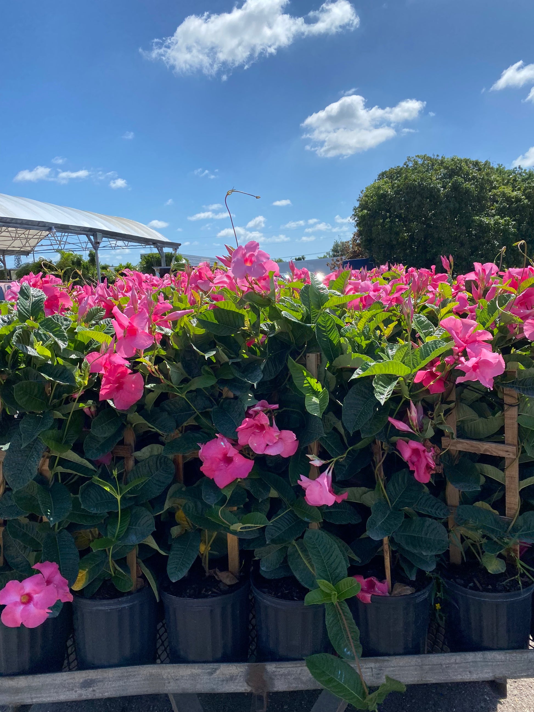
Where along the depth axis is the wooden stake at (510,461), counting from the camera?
144 cm

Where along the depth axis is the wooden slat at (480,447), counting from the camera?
142 cm

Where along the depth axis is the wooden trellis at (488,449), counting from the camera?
141 cm

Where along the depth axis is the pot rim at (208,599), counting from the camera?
149 cm

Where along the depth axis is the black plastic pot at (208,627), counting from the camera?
151 cm

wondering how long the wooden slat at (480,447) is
17 cm

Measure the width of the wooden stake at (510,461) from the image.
3 cm

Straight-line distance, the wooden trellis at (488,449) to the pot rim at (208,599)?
76 cm

